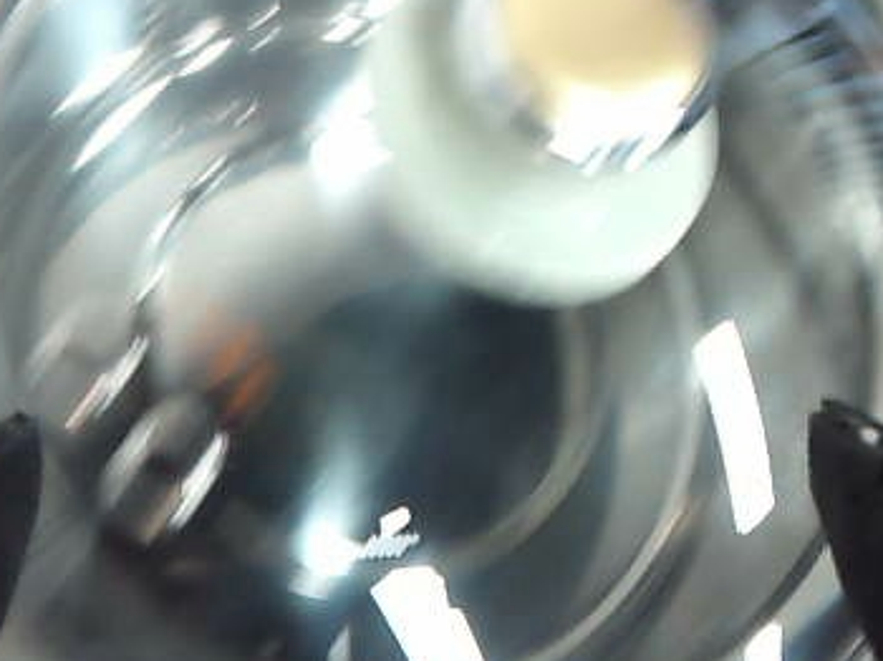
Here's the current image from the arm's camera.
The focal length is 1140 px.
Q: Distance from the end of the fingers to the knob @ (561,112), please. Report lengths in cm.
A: About 7.2 centimeters straight-line.
